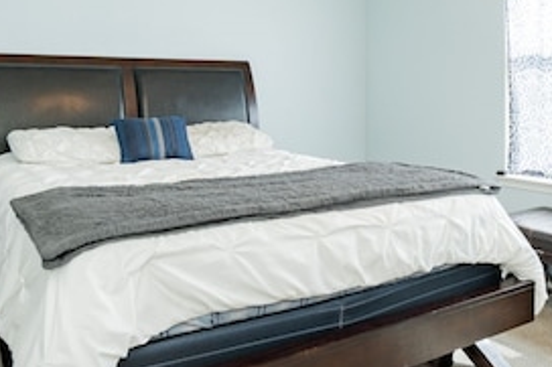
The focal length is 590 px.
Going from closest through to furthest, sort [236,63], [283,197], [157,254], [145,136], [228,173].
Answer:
1. [157,254]
2. [283,197]
3. [228,173]
4. [145,136]
5. [236,63]

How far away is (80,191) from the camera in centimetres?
226

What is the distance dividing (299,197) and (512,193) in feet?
7.52

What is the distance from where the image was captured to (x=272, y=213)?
186 cm

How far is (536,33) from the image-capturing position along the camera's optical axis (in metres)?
3.42

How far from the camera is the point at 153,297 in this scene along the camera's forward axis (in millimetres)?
1628

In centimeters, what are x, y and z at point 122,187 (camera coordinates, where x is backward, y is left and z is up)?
(-234, 58, 0)

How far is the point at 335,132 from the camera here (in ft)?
16.1

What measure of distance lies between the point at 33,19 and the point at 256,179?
2083 mm

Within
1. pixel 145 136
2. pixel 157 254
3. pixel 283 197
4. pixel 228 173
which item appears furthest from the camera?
pixel 145 136

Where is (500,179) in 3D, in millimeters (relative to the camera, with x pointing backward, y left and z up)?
(-3806, -1499, 33)

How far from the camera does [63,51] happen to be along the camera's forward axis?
12.3ft

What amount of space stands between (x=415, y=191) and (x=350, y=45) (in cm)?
295

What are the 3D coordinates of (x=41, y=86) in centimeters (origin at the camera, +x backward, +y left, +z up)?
(-360, 139, 60)

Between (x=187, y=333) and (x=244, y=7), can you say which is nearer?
(x=187, y=333)

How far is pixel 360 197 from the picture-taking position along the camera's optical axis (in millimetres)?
2042

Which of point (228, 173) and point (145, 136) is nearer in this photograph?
point (228, 173)

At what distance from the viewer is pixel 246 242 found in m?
1.76

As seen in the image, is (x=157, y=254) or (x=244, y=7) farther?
(x=244, y=7)

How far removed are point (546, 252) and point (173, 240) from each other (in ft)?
6.86

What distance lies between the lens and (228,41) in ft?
14.1

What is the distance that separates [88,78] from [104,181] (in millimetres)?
1287

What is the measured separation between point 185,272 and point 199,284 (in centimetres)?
5
